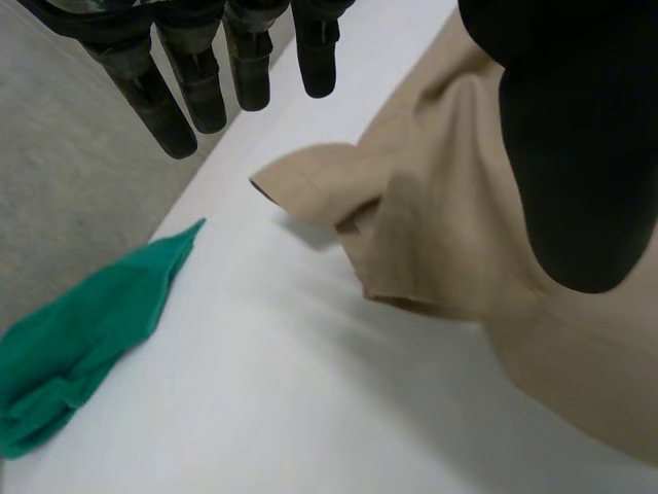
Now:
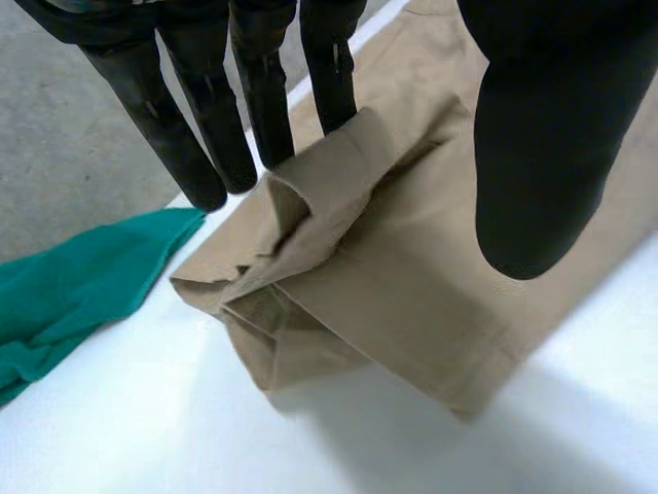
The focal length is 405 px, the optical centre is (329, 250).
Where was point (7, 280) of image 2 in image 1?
[38, 328]
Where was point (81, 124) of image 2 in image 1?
[65, 176]
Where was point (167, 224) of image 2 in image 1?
[160, 254]
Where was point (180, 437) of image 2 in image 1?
[211, 423]
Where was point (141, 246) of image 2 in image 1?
[144, 277]
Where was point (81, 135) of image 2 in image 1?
[67, 186]
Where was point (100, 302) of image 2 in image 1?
[120, 331]
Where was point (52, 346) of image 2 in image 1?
[88, 375]
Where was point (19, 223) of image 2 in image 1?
[29, 276]
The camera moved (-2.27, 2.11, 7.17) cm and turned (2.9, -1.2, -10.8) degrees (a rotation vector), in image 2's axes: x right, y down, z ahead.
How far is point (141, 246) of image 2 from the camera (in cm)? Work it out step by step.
Same point in image 1: (144, 277)
Lens distortion: small
With the camera's turn undone = (144, 277) rotated by (-2.9, 1.2, 10.8) degrees = (150, 263)
Shift in y = 263 - 246 = 17 px
Pixels from centre = 263 - 250 = 13 px
Depth = (focal length × move down - pixels from centre × move ahead) / shift = (405 × 2.11 - 13 × 7.17) / 17 = (854.55 - 93.21) / 17 = 761.34 / 17 = 44.8 cm
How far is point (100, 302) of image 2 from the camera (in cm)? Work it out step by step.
Same point in image 1: (120, 331)
Lens distortion: small
With the camera's turn undone = (120, 331) rotated by (-2.9, 1.2, 10.8) degrees = (115, 311)
Shift in x = 115 - 100 = 15 px
Pixels from centre = 115 - 329 = -214 px
Depth = (focal length × move right - pixels from centre × move ahead) / shift = (405 × (-2.27) - (-214) × 7.17) / 15 = (-919.35 - (-1534.38)) / 15 = 615.03 / 15 = 41.0 cm
